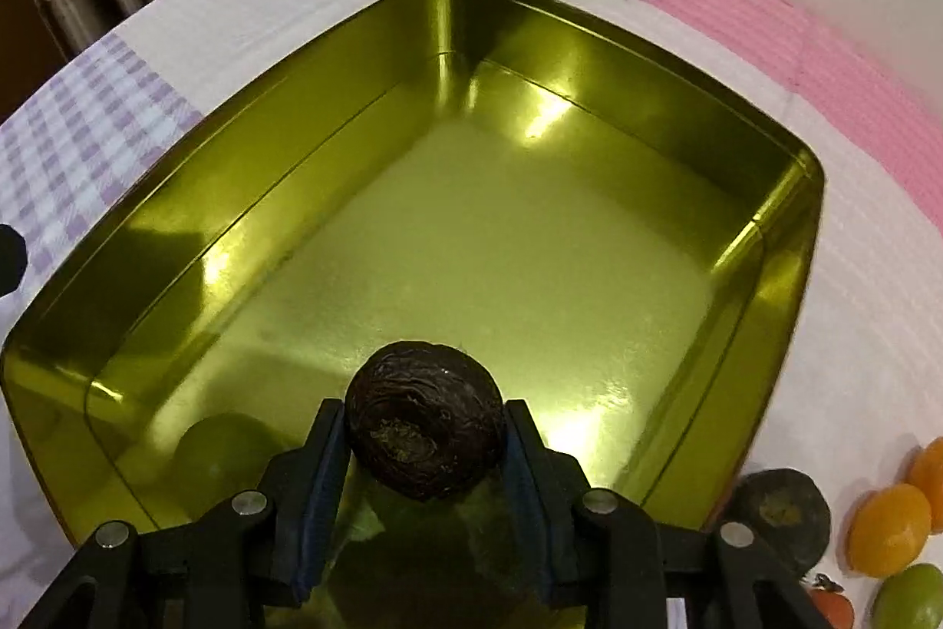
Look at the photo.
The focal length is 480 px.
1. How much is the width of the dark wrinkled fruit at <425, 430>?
Approximately 3.6cm.
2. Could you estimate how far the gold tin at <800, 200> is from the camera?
Maybe 12.1cm.
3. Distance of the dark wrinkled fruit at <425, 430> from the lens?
Roughly 10.2cm from the viewpoint.
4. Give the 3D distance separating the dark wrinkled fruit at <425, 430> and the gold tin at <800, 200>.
roughly 14.4cm
